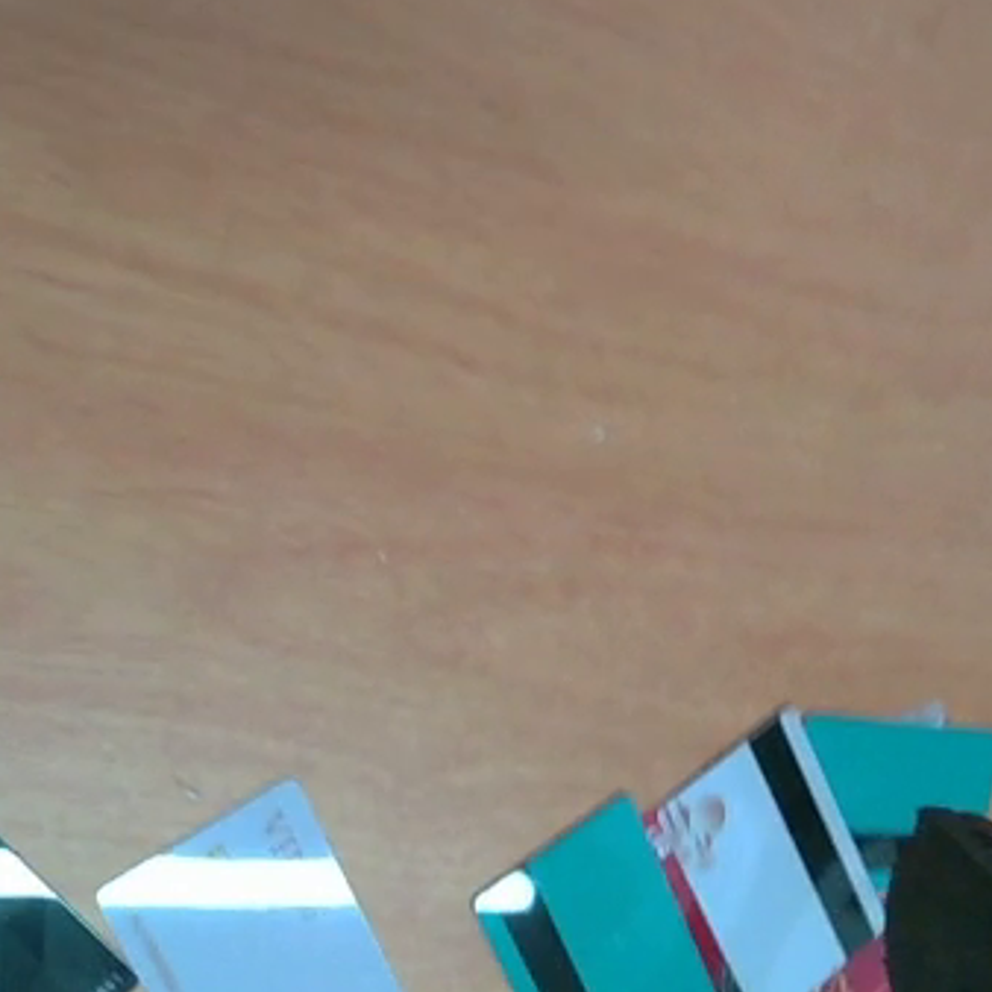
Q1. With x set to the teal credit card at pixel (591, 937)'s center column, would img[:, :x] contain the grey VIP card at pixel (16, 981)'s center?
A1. yes

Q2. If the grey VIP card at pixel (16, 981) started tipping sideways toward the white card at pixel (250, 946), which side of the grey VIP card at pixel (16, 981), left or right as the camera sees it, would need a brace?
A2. right

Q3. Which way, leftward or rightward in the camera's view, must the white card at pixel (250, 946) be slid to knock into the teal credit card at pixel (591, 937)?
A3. rightward

